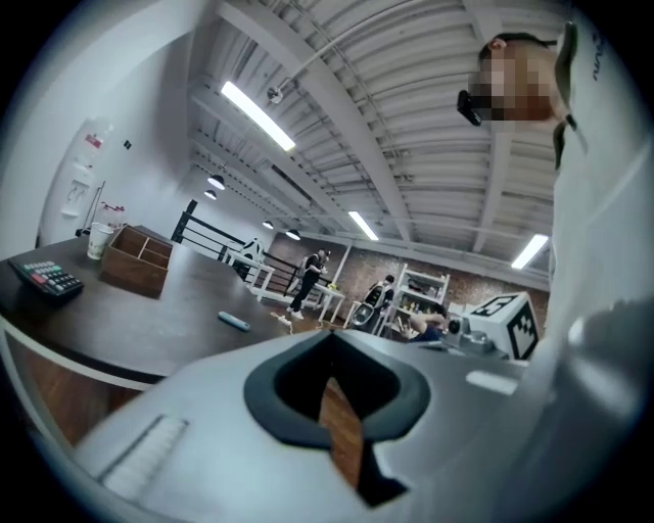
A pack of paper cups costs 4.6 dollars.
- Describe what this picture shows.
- A fisheye view from a gripper shows a dark table with a calculator, a cup, a wooden organizer and a small blue item, in a large white-ceilinged room with people and shelves in the background.
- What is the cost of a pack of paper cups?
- A pack of paper cups costs 4.6 dollars.
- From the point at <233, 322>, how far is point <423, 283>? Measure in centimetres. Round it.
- 387 centimetres
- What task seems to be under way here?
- Someone seems to be using a gripper near a table of small desk items, but the exact task isn't clear.
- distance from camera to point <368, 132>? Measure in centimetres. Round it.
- 160 centimetres
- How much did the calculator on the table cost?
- The photo can't show that.
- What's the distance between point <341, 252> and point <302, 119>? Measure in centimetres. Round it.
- 374 centimetres
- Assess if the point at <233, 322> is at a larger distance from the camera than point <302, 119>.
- no
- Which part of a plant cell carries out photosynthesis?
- The chloroplast.
